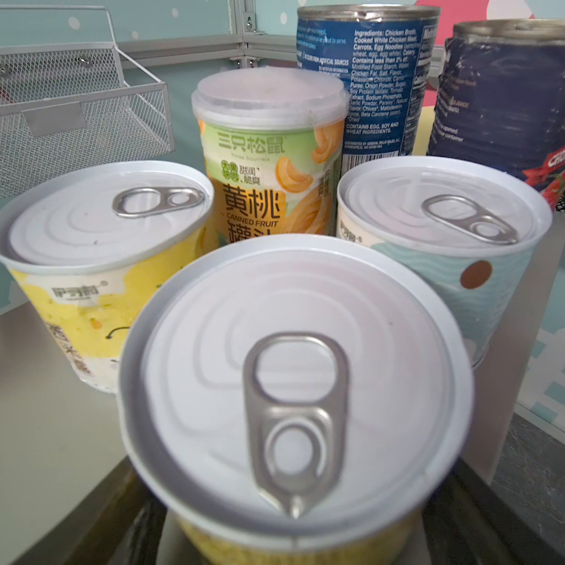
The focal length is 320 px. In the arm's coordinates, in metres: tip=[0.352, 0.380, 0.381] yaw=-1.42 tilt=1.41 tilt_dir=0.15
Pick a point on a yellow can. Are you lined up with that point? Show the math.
Yellow can: at (100, 232)
Where the gripper would land, going straight down: (289, 451)
Gap right in the image ≈ -0.064 m
Gap up in the image ≈ 0.048 m
Image right, in the arm's axes = (cos(yaw), sin(yaw)) = (cos(-1.42), sin(-1.42)) = (0.150, -0.989)
Image up, in the arm's axes = (-sin(yaw), cos(yaw)) = (0.989, 0.150)
Move = gap right × image right + gap up × image up = -0.064 × (0.150, -0.989) + 0.048 × (0.989, 0.150) = (0.038, 0.070) m
New position = tip + move = (0.352, 0.380) + (0.038, 0.070) = (0.390, 0.450) m
Distance to move = √(0.038² + 0.070²) = 0.080 m
Lined up (within 0.02 m)? 0.080 ≥ 0.02, so no
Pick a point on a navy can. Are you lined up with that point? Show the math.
Navy can: at (534, 79)
Where the gripper would land, going straight down: (289, 451)
Gap right in the image ≈ 0.098 m
Gap up in the image ≈ 0.097 m
Image right, in the arm's axes = (cos(yaw), sin(yaw)) = (cos(-1.42), sin(-1.42)) = (0.150, -0.989)
Image up, in the arm's axes = (-sin(yaw), cos(yaw)) = (0.989, 0.150)
Move = gap right × image right + gap up × image up = 0.098 × (0.150, -0.989) + 0.097 × (0.989, 0.150) = (0.111, -0.082) m
New position = tip + move = (0.352, 0.380) + (0.111, -0.082) = (0.463, 0.298) m
Distance to move = √(0.111² + (-0.082)²) = 0.138 m
Lined up (within 0.02 m)? 0.138 ≥ 0.02, so no
